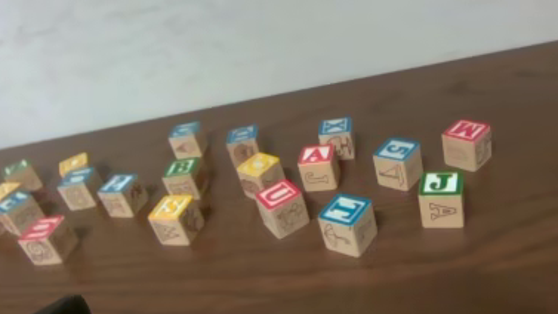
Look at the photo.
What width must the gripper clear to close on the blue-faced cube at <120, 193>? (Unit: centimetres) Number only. 4.0
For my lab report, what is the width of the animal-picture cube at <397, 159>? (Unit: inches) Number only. 1.5
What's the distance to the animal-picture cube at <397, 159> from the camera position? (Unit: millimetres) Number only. 389
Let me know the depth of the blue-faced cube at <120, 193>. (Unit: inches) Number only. 17.4
